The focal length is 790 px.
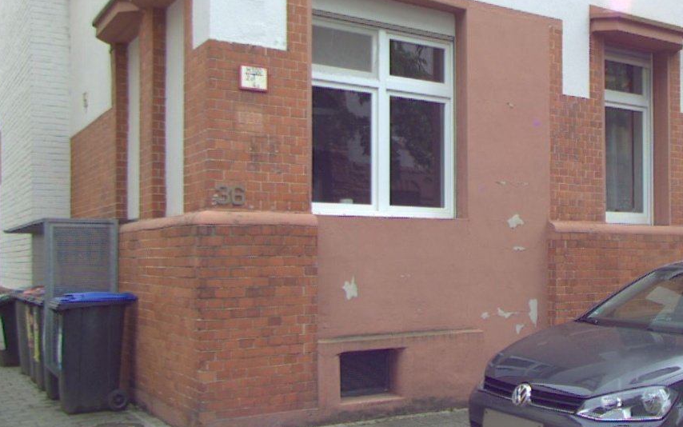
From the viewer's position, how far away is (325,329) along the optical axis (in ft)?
22.0

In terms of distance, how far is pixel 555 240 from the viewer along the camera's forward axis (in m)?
7.83

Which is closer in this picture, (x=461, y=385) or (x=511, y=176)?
(x=461, y=385)

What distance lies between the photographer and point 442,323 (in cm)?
721

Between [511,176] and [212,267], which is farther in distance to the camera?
[511,176]

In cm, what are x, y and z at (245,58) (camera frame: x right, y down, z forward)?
(-75, -118, 648)

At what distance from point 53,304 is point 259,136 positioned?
255 centimetres

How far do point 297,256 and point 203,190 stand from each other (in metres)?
0.90

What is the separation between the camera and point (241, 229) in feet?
20.6

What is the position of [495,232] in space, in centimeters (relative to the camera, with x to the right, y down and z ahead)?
(152, 18, 766)

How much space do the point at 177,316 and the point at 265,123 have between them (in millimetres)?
1639

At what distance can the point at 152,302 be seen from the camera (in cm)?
699

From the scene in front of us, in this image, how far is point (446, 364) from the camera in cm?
715

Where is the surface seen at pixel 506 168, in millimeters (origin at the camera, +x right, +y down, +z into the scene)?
(1657, -432, 7769)

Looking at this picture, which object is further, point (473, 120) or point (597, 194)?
point (597, 194)

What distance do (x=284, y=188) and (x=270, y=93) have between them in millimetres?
751

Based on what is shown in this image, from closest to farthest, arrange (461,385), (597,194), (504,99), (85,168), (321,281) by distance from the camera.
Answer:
1. (321,281)
2. (461,385)
3. (504,99)
4. (597,194)
5. (85,168)

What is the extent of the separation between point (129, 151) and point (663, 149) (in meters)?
6.02

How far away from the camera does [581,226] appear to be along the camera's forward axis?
8.06 metres

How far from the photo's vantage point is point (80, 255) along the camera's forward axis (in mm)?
8351

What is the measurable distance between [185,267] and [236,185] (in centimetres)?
75

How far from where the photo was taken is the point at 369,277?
6945mm

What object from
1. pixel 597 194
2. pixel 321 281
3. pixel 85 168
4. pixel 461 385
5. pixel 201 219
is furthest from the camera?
pixel 85 168
